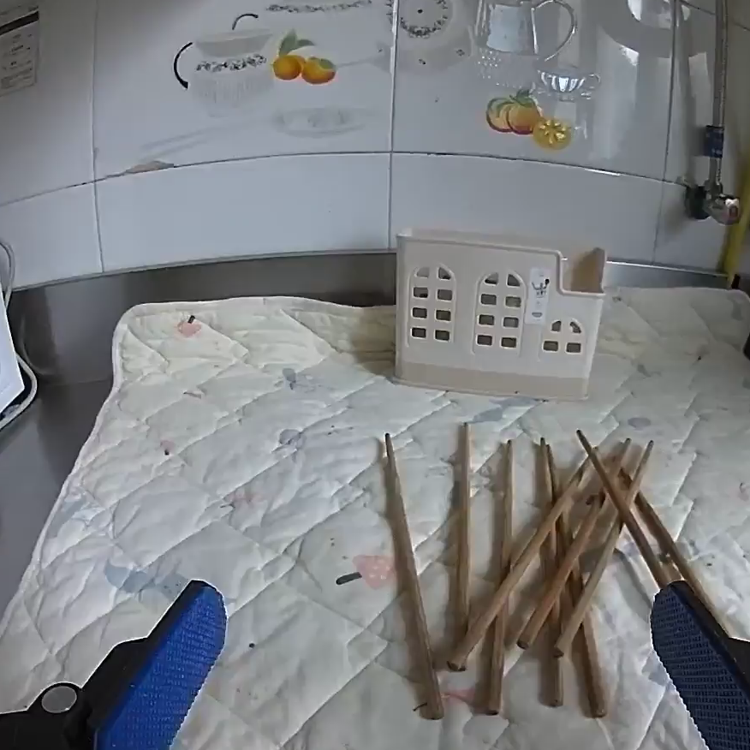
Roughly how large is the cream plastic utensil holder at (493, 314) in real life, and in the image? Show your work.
Actual size: about 18.7 cm
Edges: (396, 307), (598, 324)
Size in the image = sqrt((598 - 396)^2 + (324 - 307)^2) = 203 px
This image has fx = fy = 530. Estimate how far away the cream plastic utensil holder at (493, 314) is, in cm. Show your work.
Distance from the camera = focal length * actual size / size in the image = 530 * 18.7 / 203 = 48.8 cm
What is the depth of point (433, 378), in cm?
50.2
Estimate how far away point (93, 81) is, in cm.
37.2
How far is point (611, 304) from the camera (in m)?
0.584
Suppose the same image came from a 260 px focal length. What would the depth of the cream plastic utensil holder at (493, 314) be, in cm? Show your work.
Distance from the camera = focal length * actual size / size in the image = 260 * 18.7 / 203 = 24.0 cm
